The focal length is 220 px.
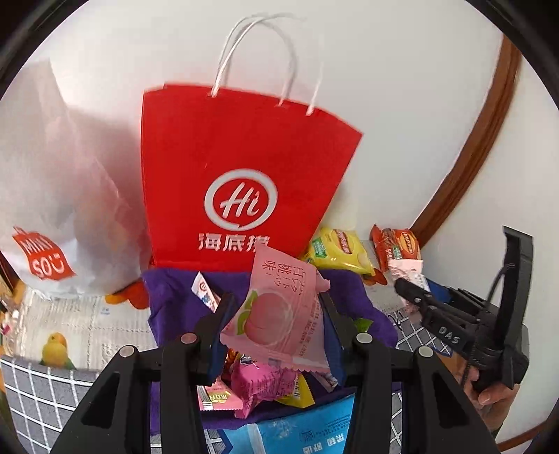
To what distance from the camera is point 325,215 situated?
450mm

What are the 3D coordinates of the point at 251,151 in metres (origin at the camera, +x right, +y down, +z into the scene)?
(-0.024, -0.090, 0.200)

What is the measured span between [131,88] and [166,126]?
126mm

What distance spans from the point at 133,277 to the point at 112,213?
0.110m

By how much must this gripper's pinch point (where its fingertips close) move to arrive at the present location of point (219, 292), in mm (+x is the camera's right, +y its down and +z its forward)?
(-83, 40, 179)

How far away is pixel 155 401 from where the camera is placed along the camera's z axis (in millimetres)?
157

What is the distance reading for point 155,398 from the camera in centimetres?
16.0

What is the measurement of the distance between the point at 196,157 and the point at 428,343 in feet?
1.748

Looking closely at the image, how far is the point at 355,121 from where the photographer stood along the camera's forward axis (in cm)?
30.2

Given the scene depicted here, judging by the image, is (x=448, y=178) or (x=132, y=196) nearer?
(x=132, y=196)

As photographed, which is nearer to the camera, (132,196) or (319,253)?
(132,196)

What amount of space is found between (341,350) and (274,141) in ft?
0.627

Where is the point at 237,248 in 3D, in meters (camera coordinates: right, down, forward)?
(-0.052, 0.008, 0.293)

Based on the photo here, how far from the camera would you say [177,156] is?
0.181 metres

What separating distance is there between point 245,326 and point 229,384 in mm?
154

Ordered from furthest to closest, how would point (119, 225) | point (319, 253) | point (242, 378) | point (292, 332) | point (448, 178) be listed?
1. point (448, 178)
2. point (319, 253)
3. point (119, 225)
4. point (242, 378)
5. point (292, 332)

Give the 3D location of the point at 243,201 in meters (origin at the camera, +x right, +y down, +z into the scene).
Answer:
(-0.037, -0.047, 0.243)

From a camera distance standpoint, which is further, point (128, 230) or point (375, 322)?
point (375, 322)

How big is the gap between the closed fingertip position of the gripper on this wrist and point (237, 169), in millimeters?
142

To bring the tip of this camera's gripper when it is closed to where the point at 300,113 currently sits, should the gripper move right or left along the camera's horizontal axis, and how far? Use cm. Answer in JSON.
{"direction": "right", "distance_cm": 2.4}

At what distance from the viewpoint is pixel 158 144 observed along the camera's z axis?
0.165 m

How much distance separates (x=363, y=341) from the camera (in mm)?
72

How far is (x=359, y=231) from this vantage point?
20.74 inches

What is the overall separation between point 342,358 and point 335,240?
0.373 meters

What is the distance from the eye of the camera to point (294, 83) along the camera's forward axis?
23.8 centimetres

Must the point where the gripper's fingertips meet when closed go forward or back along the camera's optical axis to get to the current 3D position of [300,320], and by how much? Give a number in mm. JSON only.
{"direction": "back", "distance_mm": 32}

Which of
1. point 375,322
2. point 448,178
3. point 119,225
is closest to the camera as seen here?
point 119,225
